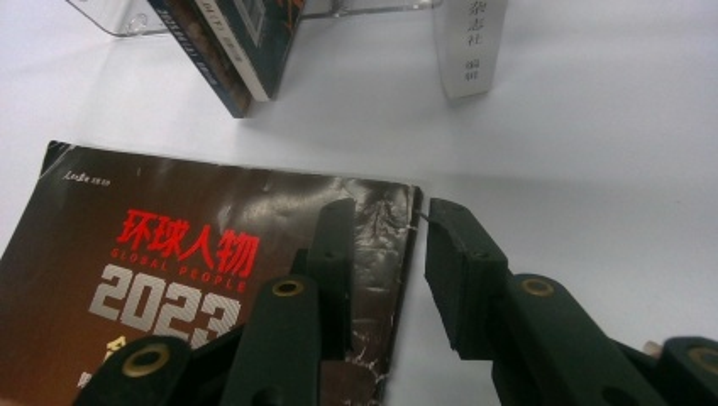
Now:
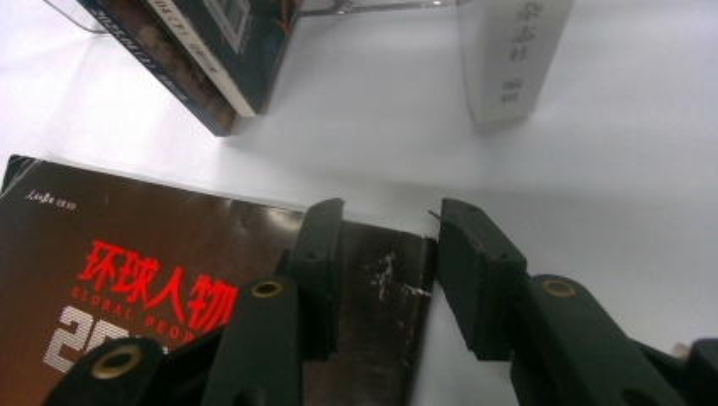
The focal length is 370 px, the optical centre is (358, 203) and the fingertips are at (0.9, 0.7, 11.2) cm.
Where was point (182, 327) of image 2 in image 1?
[212, 272]
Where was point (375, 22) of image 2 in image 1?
[365, 23]
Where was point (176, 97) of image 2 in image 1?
[208, 81]
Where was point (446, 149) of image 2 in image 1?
[425, 121]
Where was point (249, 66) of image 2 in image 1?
[264, 58]
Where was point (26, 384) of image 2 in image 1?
[75, 330]
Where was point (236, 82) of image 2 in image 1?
[256, 70]
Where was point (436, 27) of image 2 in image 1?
[414, 27]
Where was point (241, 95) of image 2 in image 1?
[258, 82]
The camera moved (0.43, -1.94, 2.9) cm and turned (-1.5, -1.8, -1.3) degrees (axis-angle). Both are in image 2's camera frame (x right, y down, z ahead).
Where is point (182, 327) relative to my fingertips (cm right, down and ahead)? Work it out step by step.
In image 1: (212, 272)
Lens distortion: small
With the camera's turn undone = (212, 272) rotated by (1.5, 1.8, 1.3) degrees = (224, 258)
Disparity in y = 258 - 327 = -69 px
Pixels from centre = 258 - 203 = 55 px
Depth = (focal length × move down - pixels from centre × move ahead) / disparity = (370 × (-1.94) - 55 × 2.9) / (-69) = (-717.8 - 159.5) / (-69) = -877.3 / (-69) = 12.7 cm
Right of the camera = (x - centre x) × depth / focal length = (182 - 358) × 12.7 / 370 = -6.0 cm
Down from the camera = (y - centre y) × depth / focal length = (327 - 203) × 12.7 / 370 = 4.3 cm
From the fingertips = (right, down, depth) - fingertips = (-6.0, 4.3, 12.7) - (0.9, 0.7, 11.2) = (-6.9, 3.6, 1.5) cm
Between the fingers? no
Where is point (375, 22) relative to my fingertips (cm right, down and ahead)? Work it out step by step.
In image 1: (365, 23)
Lens distortion: small
With the camera's turn undone = (365, 23) rotated by (1.5, 1.8, 1.3) degrees = (381, 11)
Disparity in y = 11 - 22 = -11 px
Pixels from centre = 11 - 203 = -192 px
Depth = (focal length × move down - pixels from centre × move ahead) / disparity = (370 × (-1.94) - (-192) × 2.9) / (-11) = (-717.8 - (-556.8)) / (-11) = -161 / (-11) = 14.6 cm
Right of the camera = (x - centre x) × depth / focal length = (375 - 358) × 14.6 / 370 = 0.7 cm
Down from the camera = (y - centre y) × depth / focal length = (22 - 203) × 14.6 / 370 = -7.1 cm
From the fingertips = (right, down, depth) - fingertips = (0.7, -7.1, 14.6) - (0.9, 0.7, 11.2) = (-0.2, -7.8, 3.4) cm
Between the fingers? no
